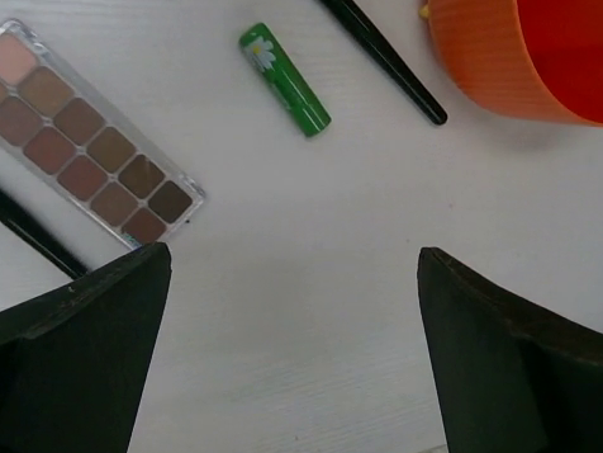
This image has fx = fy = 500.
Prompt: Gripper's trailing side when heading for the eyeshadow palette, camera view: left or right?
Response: Right

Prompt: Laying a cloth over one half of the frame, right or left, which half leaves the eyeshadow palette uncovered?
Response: Right

